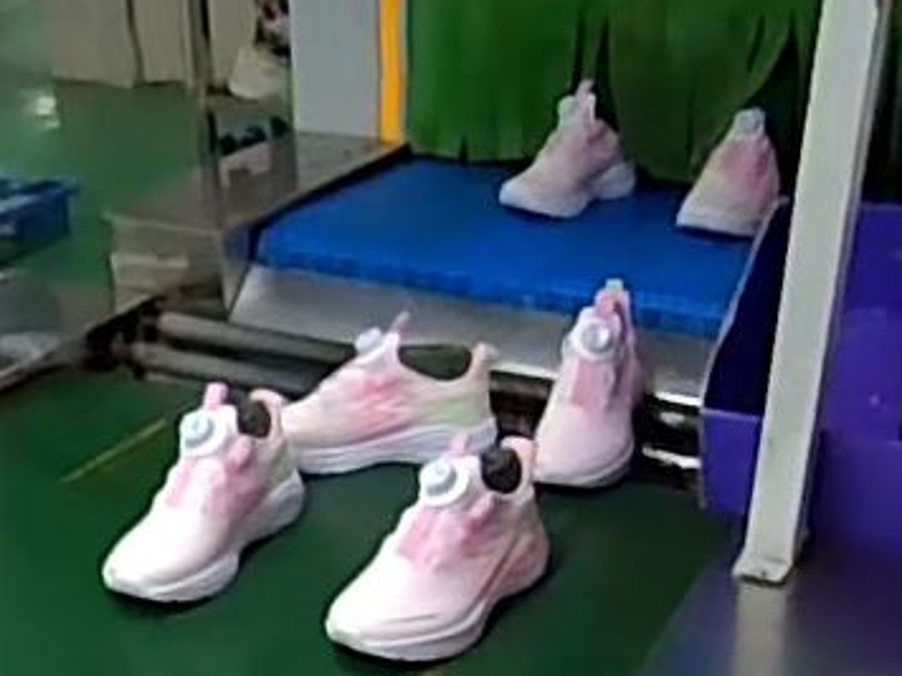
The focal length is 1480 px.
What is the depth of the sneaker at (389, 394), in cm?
144.0
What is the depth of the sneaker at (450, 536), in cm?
118.6
